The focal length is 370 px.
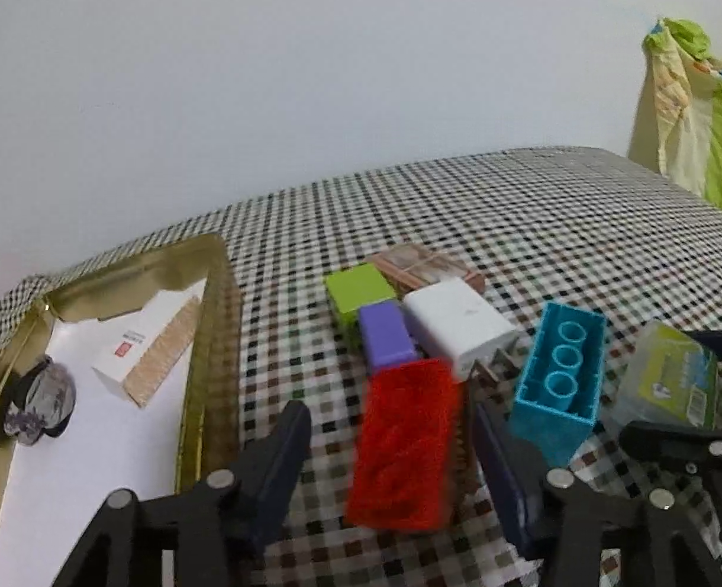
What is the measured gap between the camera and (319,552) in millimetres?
114

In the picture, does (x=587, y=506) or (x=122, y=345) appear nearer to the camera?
(x=587, y=506)

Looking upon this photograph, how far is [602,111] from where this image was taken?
46.2 centimetres

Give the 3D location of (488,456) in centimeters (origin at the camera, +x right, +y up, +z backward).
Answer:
(3.4, -4.4, -8.7)

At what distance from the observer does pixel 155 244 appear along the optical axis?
0.388 metres

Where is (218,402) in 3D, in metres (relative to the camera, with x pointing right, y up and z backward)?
(-0.063, -0.046, -0.145)

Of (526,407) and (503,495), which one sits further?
(526,407)

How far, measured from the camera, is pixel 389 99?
40.8 centimetres

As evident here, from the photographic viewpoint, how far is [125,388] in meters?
0.166

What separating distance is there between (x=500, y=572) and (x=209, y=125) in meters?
0.474

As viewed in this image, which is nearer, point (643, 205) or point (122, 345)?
point (122, 345)

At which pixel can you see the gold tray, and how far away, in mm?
(205, 339), 155 mm

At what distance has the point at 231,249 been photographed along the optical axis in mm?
331

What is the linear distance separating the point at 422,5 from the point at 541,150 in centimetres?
28.2

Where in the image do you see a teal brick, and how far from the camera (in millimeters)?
(561, 379), 120 millimeters

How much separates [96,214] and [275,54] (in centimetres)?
30.7

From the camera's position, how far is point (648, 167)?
0.540 metres

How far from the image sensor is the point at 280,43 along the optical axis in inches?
13.29

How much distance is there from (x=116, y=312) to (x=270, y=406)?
18.3cm

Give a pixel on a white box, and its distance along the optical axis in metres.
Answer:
(145, 349), 0.180 metres

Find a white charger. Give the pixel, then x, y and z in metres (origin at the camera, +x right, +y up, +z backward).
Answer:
(454,320), at (0.042, -0.012, -0.158)

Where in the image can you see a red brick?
(405, 445)
